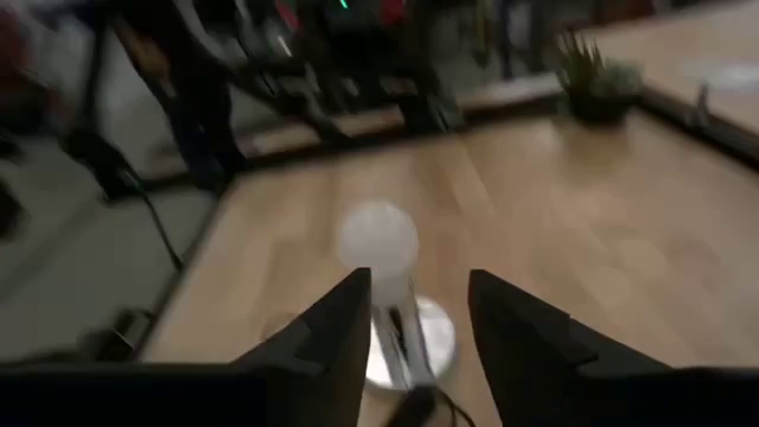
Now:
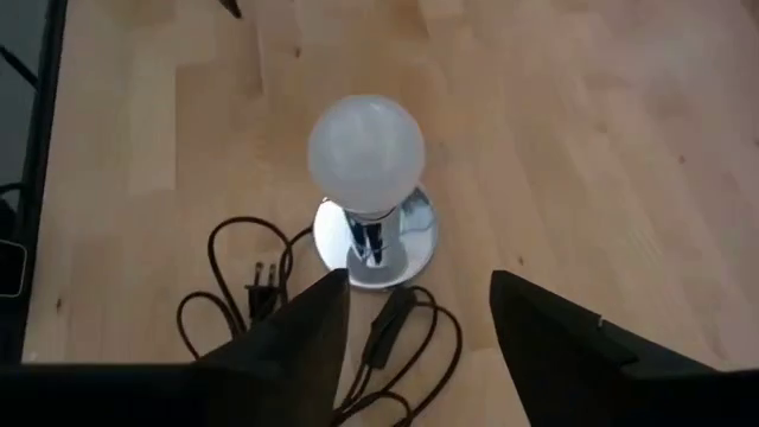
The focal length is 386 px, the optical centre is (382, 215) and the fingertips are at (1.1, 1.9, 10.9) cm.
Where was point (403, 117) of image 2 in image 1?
[404, 216]
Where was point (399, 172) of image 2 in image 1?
[397, 246]
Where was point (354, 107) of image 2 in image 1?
[369, 211]
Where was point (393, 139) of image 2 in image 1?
[396, 230]
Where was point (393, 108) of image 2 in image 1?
[398, 210]
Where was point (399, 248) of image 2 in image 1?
[420, 345]
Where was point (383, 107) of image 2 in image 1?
[388, 210]
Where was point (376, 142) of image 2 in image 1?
[382, 232]
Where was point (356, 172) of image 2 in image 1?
[367, 249]
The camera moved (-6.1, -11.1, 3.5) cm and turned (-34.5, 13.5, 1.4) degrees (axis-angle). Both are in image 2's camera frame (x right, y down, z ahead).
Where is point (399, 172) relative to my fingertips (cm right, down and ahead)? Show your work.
Same point in image 1: (397, 246)
Lens distortion: small
Without the rotation = (397, 246) rotated by (34.5, -13.5, -1.4) degrees = (295, -10)
Shift in y = -10 − 172 = -182 px
Pixels from centre = -10 − 215 = -225 px
Depth = (focal length × move down − pixels from centre × move ahead) ÷ shift = (386 × (-11.1) − (-225) × 3.5) ÷ (-182) = (-4284.6 − (-787.5)) ÷ (-182) = -3497.1 ÷ (-182) = 19.2 cm
Right of the camera = (x − centre x) × depth ÷ focal length = (399 − 382) × 19.2 ÷ 386 = 0.8 cm
Down from the camera = (y − centre y) × depth ÷ focal length = (172 − 215) × 19.2 ÷ 386 = -2.1 cm
From the fingertips = (right, down, depth) − fingertips = (0.8, -2.1, 19.2) − (1.1, 1.9, 10.9) = (-0.3, -4.0, 8.3) cm
Would the fingertips close on that exact spot? no
